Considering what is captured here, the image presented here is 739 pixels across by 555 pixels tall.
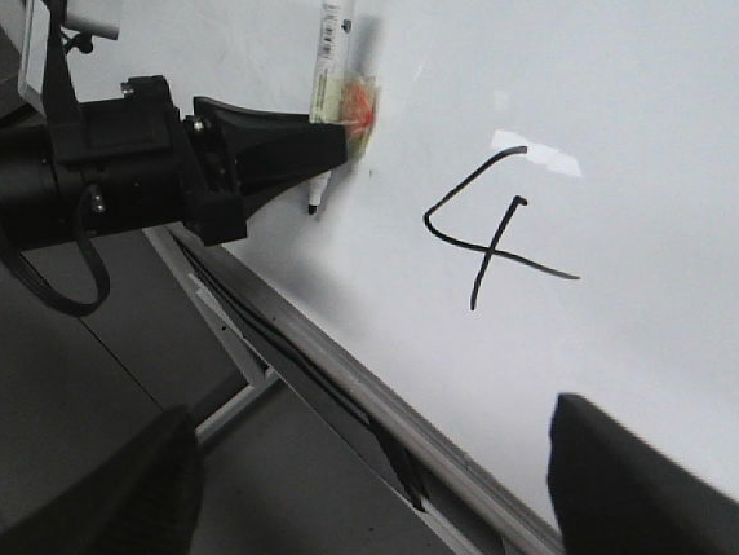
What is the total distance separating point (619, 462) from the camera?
0.087 metres

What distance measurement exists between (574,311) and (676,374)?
4.6 centimetres

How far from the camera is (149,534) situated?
91 millimetres

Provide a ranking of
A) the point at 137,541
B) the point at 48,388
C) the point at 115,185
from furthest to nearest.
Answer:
the point at 48,388, the point at 115,185, the point at 137,541

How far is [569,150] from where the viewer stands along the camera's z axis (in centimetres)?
26.5

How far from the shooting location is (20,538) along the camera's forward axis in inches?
2.89

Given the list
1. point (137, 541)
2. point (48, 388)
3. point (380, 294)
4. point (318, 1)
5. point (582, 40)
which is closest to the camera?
point (137, 541)

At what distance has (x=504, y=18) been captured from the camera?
285 millimetres

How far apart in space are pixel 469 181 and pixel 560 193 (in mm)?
49

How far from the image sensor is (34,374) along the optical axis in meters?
1.057

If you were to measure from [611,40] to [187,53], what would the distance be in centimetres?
35.0

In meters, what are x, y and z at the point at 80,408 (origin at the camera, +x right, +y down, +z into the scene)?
(-0.516, 0.233, 1.146)

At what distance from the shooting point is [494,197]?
294 millimetres

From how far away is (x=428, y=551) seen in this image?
1.135 meters

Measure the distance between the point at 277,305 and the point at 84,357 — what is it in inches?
32.03

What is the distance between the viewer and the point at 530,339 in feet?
0.926

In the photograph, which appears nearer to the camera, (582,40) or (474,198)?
(582,40)

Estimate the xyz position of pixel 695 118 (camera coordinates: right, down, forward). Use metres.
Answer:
(0.117, -0.057, 0.228)

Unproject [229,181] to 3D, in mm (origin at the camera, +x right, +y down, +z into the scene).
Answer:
(-64, -43, 288)

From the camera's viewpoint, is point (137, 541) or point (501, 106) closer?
point (137, 541)

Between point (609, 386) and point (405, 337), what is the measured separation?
0.114m

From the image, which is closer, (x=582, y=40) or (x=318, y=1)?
(x=582, y=40)
